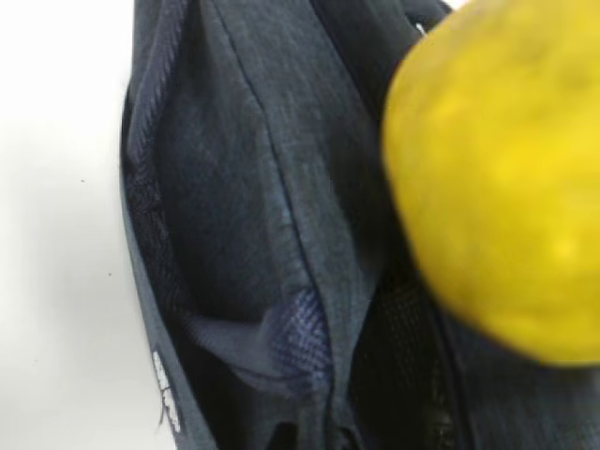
Of the two, point (30, 112) and point (41, 389), which is closest to the camera?
point (41, 389)
Which is at a greater distance from the camera, point (24, 429) or point (24, 173)?
point (24, 173)
Which of point (27, 111) or point (33, 397) is the shorter distance from the camera?
point (33, 397)
how far between point (2, 83) and point (27, 111)
~34 millimeters
Looking at this photo, what's the depth of point (2, 83)?
~365 millimeters
